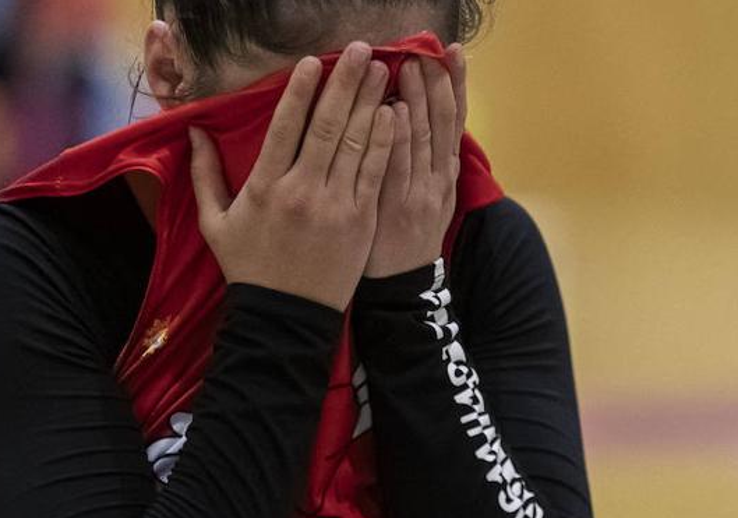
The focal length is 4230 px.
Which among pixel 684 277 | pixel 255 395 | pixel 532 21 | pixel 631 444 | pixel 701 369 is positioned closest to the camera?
pixel 255 395

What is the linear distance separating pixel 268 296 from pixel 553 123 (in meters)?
27.1

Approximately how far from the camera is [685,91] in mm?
29899

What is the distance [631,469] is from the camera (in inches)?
529

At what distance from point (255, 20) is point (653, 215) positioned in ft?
85.2

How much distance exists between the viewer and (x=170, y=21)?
275 cm

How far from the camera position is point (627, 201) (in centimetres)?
2941

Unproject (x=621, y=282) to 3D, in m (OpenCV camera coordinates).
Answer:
(1.31, 0.12, 22.03)

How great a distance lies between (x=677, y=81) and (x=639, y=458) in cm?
1623

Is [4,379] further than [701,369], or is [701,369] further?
[701,369]

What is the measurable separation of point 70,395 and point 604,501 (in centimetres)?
1009

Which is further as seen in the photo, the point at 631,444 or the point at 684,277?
the point at 684,277

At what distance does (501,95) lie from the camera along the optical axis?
95.4 ft

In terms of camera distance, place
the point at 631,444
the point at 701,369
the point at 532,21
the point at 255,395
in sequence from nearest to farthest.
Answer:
the point at 255,395, the point at 631,444, the point at 701,369, the point at 532,21

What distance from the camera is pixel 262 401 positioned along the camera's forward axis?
2.48m

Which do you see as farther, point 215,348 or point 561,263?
point 561,263

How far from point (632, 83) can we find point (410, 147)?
2723 cm

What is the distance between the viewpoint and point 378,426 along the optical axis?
2583mm

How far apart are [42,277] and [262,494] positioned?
0.21 meters

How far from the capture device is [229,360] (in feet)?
8.20

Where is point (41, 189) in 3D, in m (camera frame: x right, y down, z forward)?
(-0.20, -0.04, 2.58)

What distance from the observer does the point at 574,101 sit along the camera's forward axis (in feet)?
97.2

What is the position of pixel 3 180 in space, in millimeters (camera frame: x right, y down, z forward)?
(-1710, -366, 19802)
